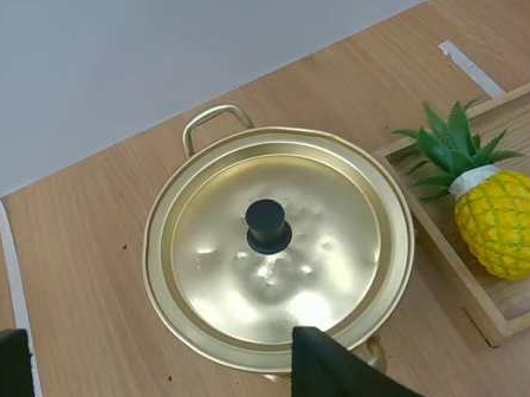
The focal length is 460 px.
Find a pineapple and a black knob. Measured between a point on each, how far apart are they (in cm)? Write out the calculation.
Pineapple: pixel (515, 223), depth ≈ 27.1 cm
Black knob: pixel (270, 233), depth ≈ 26.8 cm
Difference in the image plane ≈ 14.6 cm
Depth difference = 27.1 − 26.8 = 0.3 cm
Total distance = √(difference in the image plane² + depth difference²) = √(14.6² + 0.3²) = 14.6 cm
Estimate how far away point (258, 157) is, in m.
0.328
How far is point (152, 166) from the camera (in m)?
0.437
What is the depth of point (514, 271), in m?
0.278
